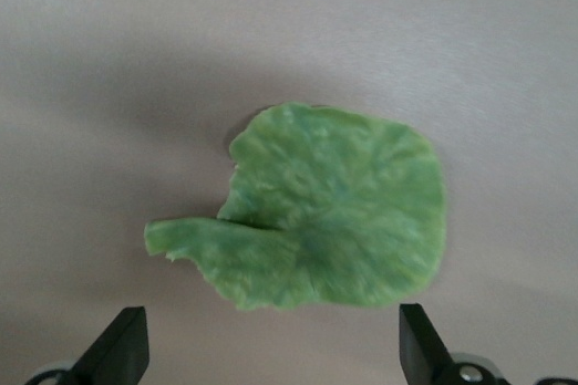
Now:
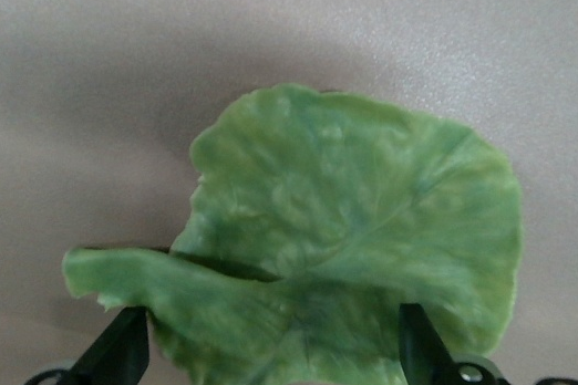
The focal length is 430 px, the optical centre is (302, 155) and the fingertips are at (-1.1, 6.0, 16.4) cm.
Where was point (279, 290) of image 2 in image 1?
[291, 236]
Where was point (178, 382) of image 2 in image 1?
[224, 306]
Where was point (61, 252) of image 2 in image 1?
[142, 221]
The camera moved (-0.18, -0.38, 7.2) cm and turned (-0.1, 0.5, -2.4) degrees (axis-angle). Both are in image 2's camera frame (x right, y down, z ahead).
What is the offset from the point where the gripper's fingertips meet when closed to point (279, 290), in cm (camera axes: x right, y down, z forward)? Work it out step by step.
In image 1: (291, 236)
Lens distortion: small
Without the rotation = (291, 236) rotated by (0.1, -0.5, 2.4) degrees = (284, 235)
Disparity in y = 235 - 290 = -55 px
Pixels from centre = 235 - 155 = 80 px
Depth = (focal length * move down - pixels from centre * move ahead) / disparity = (430 * (-0.38) - 80 * 7.2) / (-55) = (-163.4 - 576) / (-55) = -739.4 / (-55) = 13.4 cm
Right of the camera = (x - centre x) * depth / focal length = (279 - 302) * 13.4 / 430 = -0.7 cm
Down from the camera = (y - centre y) * depth / focal length = (290 - 155) * 13.4 / 430 = 4.2 cm
Offset = (right, down, depth) - fingertips = (-0.7, 4.2, 13.4) - (-1.1, 6.0, 16.4) = (0.4, -1.8, -3.0) cm
Is that point where the fingertips would close? no
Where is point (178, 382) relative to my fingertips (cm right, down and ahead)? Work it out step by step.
In image 1: (224, 306)
Lens distortion: small
Without the rotation = (224, 306) rotated by (0.1, -0.5, 2.4) degrees = (214, 302)
Disparity in y = 302 - 382 = -80 px
Pixels from centre = 302 - 155 = 147 px
Depth = (focal length * move down - pixels from centre * move ahead) / disparity = (430 * (-0.38) - 147 * 7.2) / (-80) = (-163.4 - 1058.4) / (-80) = -1221.8 / (-80) = 15.3 cm
Right of the camera = (x - centre x) * depth / focal length = (178 - 302) * 15.3 / 430 = -4.4 cm
Down from the camera = (y - centre y) * depth / focal length = (382 - 155) * 15.3 / 430 = 8.1 cm
Offset = (right, down, depth) - fingertips = (-4.4, 8.1, 15.3) - (-1.1, 6.0, 16.4) = (-3.3, 2.1, -1.1) cm
Is that point where the fingertips would close? no
